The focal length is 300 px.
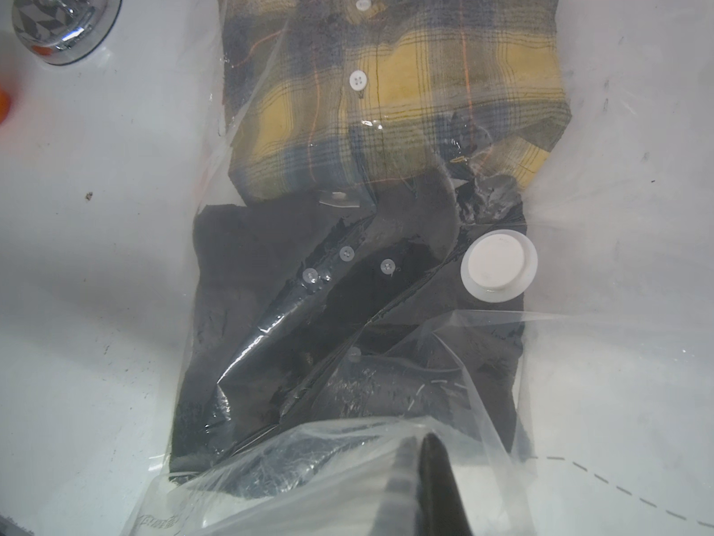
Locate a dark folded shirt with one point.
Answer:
[254, 278]

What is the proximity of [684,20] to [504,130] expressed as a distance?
0.195 meters

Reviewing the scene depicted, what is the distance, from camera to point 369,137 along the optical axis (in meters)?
0.218

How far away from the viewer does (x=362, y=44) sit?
226 millimetres

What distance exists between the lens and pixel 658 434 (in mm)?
190

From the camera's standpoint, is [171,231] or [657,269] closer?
[657,269]

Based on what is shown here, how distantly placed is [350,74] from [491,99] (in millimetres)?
104

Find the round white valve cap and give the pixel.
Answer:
[497,266]

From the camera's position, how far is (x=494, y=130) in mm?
214

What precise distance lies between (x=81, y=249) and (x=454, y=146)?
402 millimetres

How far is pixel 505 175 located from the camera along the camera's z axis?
22.7 cm

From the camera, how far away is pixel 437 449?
0.269ft

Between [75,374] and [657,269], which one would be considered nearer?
[657,269]

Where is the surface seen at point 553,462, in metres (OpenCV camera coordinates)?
(0.146, 0.134, 0.207)

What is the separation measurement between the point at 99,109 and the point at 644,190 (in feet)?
1.868

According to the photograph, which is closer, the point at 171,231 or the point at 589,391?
the point at 589,391

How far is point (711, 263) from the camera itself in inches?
7.79

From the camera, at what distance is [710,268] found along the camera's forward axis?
0.648 ft

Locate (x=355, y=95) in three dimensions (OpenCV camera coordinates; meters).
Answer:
(0.001, -0.116, 0.219)
